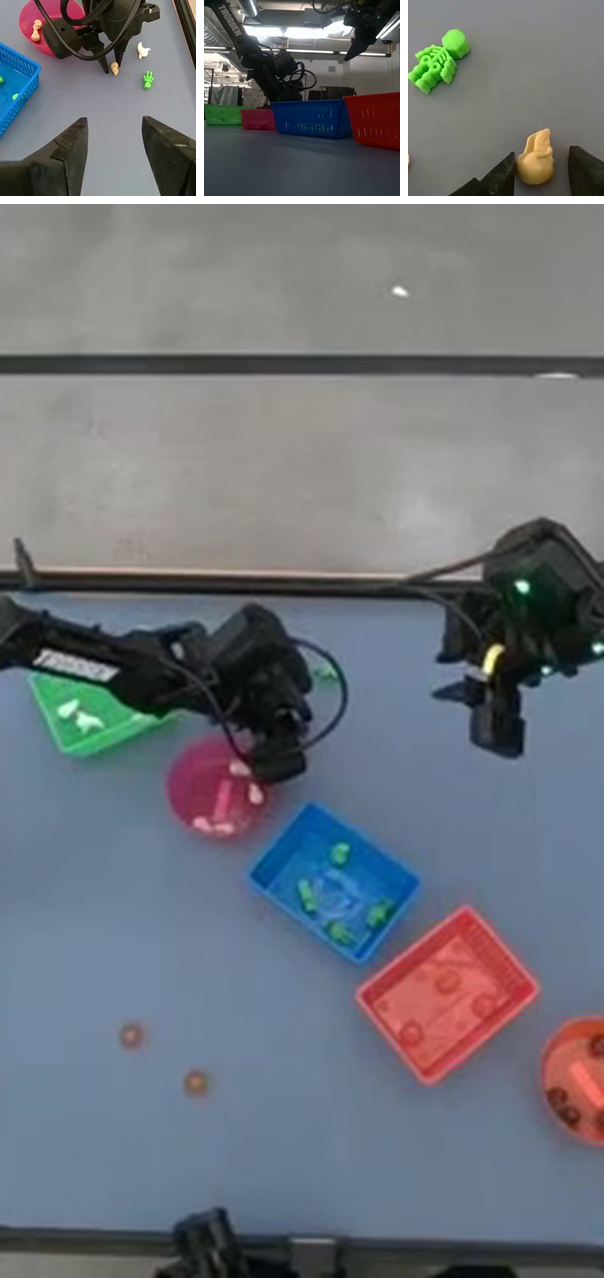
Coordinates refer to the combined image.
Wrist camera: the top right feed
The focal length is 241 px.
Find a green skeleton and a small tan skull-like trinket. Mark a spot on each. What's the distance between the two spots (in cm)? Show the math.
Green skeleton: at (436, 61), depth ≈ 11.5 cm
Small tan skull-like trinket: at (534, 160), depth ≈ 9.6 cm
Gap in the image plane ≈ 6.3 cm
Depth gap = 11.5 − 9.6 = 1.9 cm
Distance = √(gap in the image plane² + depth gap²) = √(6.3² + 1.9²) = 6.6 cm
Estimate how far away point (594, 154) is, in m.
0.109
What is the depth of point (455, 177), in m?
0.108
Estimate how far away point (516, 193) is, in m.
0.105
